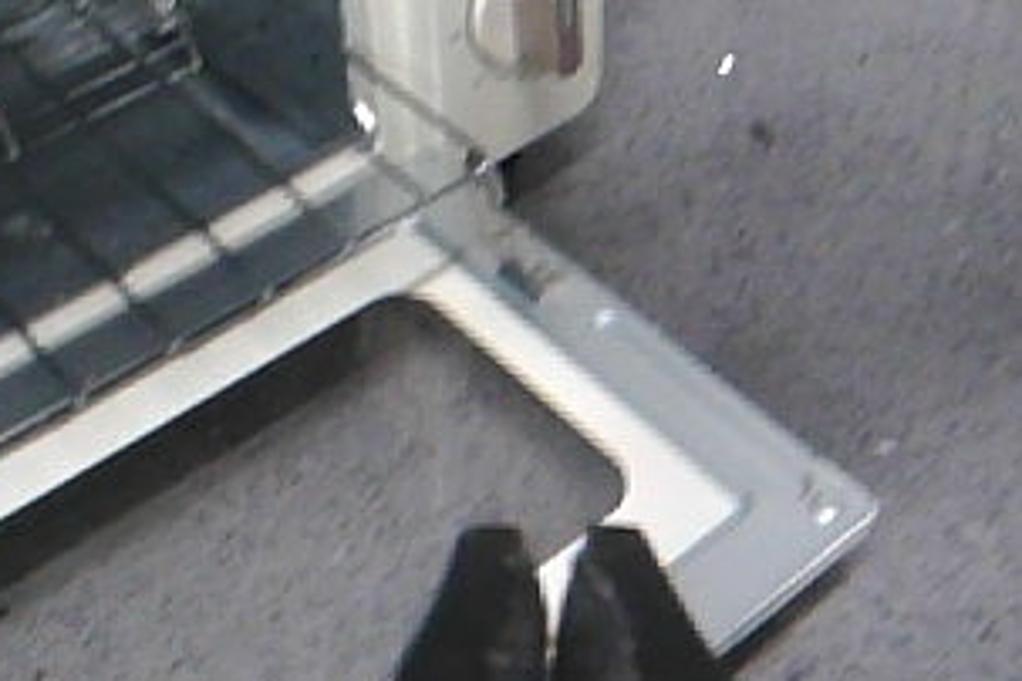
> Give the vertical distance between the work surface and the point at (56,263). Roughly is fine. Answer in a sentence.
It's 4 centimetres up.
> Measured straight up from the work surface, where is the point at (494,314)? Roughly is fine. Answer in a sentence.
It's 4 centimetres up.
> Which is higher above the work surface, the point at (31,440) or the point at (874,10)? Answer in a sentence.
It's the point at (31,440).
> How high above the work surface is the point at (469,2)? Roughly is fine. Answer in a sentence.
Its height is 9 centimetres.
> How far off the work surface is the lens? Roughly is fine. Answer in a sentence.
It's 32 centimetres up.
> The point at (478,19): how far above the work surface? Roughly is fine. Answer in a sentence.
Its height is 9 centimetres.
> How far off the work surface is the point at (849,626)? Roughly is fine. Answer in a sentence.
Its height is 0 centimetres.
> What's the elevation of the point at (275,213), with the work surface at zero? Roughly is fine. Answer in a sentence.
It's 4 centimetres up.
